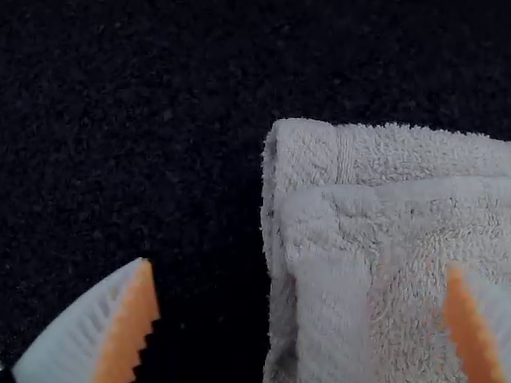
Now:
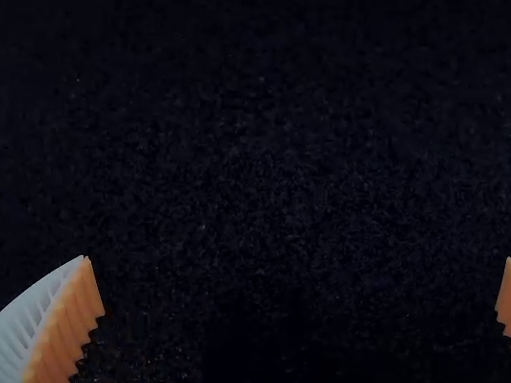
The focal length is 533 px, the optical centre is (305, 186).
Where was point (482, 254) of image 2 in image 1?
[6, 158]
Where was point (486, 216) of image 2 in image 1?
[18, 111]
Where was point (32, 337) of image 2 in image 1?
on the gripper
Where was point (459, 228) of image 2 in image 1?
out of view
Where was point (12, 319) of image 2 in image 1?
on the gripper
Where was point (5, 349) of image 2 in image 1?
on the gripper
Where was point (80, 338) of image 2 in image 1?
on the gripper
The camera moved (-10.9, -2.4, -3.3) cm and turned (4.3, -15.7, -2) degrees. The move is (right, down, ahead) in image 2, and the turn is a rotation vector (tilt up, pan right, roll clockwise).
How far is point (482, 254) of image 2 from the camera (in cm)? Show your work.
Match in image 1: (6, 158)
Lens distortion: too large to triangulate
Depth ~ 17.7 cm
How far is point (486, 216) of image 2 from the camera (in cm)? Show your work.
Match in image 1: (18, 111)
Lens distortion: too large to triangulate
Depth ~ 18.2 cm
